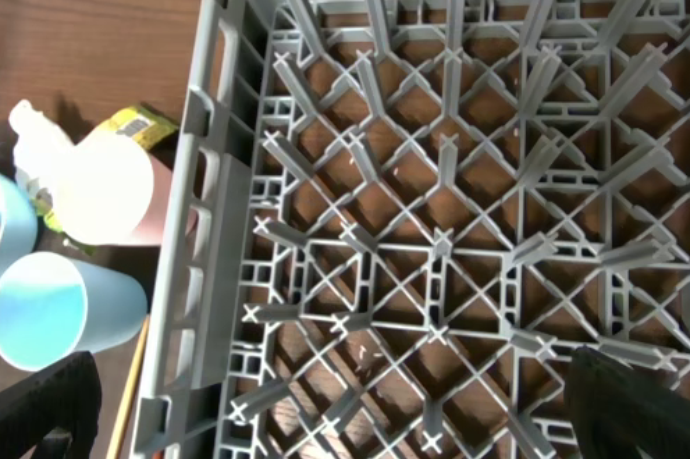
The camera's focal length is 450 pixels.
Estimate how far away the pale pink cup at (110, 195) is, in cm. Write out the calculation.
Physical size ≈ 7.4 cm
Edge pixels: (103, 243), (119, 136)
Size in the image = sqrt((119 - 103)^2 + (243 - 136)^2) = 108 px
Depth = focal length * physical size / size in the image = 450 * 7.4 / 108 = 30.8 cm
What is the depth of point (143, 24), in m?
0.432
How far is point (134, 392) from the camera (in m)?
0.360
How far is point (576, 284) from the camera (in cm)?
29.8
